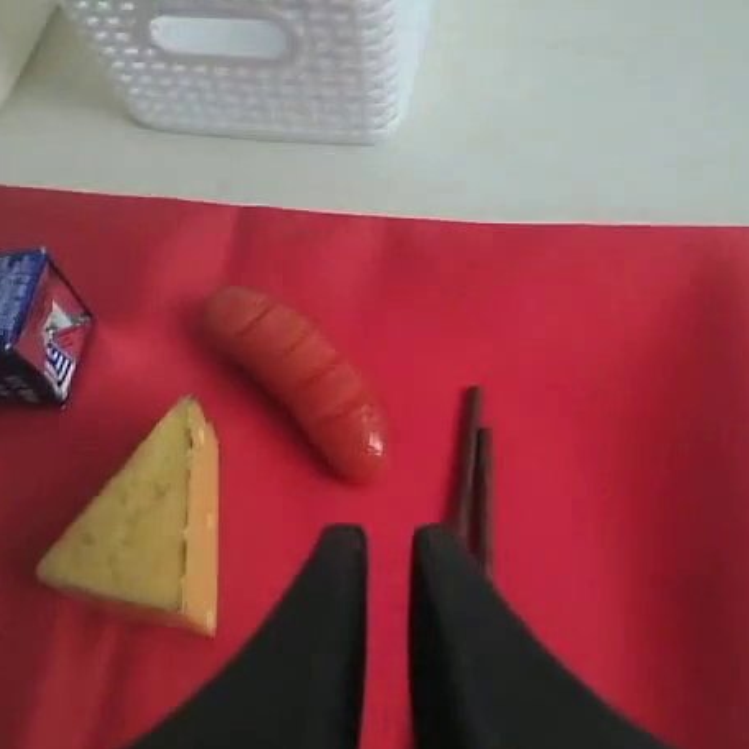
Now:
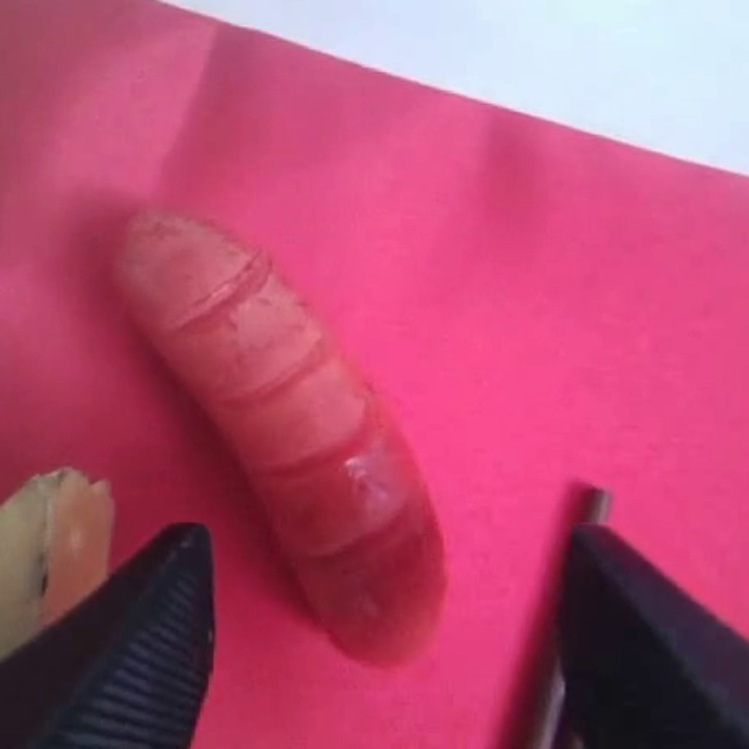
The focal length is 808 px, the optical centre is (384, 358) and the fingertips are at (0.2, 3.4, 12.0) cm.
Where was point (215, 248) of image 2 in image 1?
[251, 296]
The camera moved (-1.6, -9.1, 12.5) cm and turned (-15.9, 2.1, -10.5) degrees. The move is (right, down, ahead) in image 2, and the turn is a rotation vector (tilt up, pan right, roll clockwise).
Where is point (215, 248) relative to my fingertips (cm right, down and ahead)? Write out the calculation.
In image 1: (251, 296)
Lens distortion: small
With the camera's turn undone = (251, 296) rotated by (15.9, -2.1, 10.5) degrees = (246, 31)
Disparity in y = 31 - 248 = -217 px
Pixels from centre = 31 - 358 = -327 px
Depth = (focal length * move down - pixels from centre * move ahead) / disparity = (808 * (-9.1) - (-327) * 12.5) / (-217) = (-7352.8 - (-4087.5)) / (-217) = -3265.3 / (-217) = 15.0 cm
Right of the camera = (x - centre x) * depth / focal length = (215 - 384) * 15.0 / 808 = -3.1 cm
Down from the camera = (y - centre y) * depth / focal length = (248 - 358) * 15.0 / 808 = -2.0 cm
Offset = (right, down, depth) - fingertips = (-3.1, -2.0, 15.0) - (0.2, 3.4, 12.0) = (-3.3, -5.4, 3.0) cm
Is that point where the fingertips would close? no
